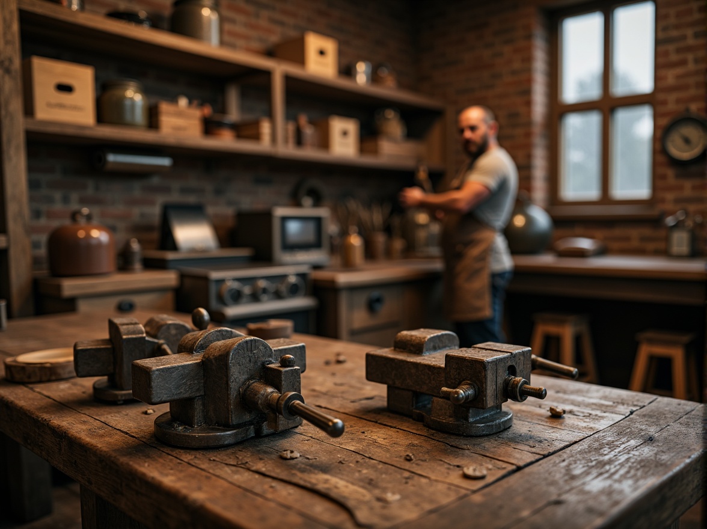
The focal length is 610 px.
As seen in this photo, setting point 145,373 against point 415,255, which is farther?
point 415,255

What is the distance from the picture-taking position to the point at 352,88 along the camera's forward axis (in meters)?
4.05

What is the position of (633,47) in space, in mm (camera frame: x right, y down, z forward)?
(1954, -1514, 4246)

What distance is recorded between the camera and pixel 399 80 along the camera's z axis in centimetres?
515

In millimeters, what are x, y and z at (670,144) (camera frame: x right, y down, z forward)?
(2060, -781, 3967)

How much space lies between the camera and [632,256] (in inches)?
157

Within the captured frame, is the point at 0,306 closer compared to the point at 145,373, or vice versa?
the point at 145,373

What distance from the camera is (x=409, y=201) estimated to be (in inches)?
127

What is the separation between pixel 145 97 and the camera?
9.94 feet

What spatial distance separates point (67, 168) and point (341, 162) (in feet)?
5.43

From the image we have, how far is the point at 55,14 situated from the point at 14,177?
2.37ft

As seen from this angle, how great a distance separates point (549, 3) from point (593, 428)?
13.7ft

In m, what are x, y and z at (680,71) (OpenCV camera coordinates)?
(2.13, -1.25, 3.96)

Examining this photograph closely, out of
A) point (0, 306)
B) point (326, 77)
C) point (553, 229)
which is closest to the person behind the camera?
point (0, 306)

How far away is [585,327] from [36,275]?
9.86 feet

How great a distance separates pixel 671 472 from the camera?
0.85 meters

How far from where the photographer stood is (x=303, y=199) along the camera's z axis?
13.9 ft

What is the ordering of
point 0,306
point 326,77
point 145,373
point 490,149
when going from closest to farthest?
1. point 145,373
2. point 0,306
3. point 490,149
4. point 326,77

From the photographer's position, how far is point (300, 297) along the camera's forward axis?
3232 mm

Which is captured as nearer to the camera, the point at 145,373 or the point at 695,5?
the point at 145,373

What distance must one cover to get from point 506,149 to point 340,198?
4.45 feet

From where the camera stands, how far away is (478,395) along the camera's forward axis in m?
0.96

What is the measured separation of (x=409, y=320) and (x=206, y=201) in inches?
56.6
